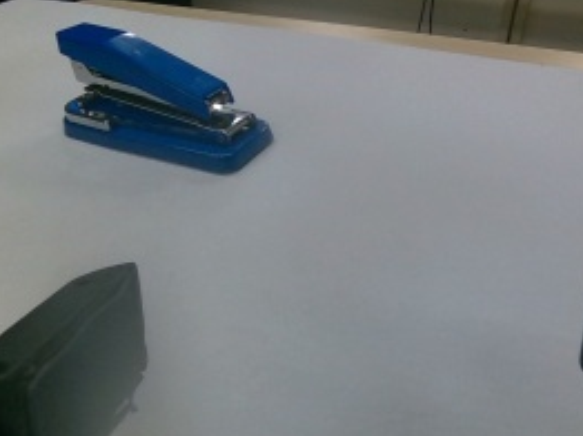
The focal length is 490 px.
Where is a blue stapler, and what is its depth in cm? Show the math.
Pixel: (152, 112)
Opposite edges: (146, 154), (171, 55)
Apparent size = sqrt((171 - 146)**2 + (154 - 55)**2) = 102 px
True size ~ 5.7 cm
Distance = focal length * true size / apparent size = 490 * 5.7 / 102 = 27.4 cm
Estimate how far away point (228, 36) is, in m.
0.436
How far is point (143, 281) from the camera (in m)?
0.204
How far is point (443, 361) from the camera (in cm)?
16.9
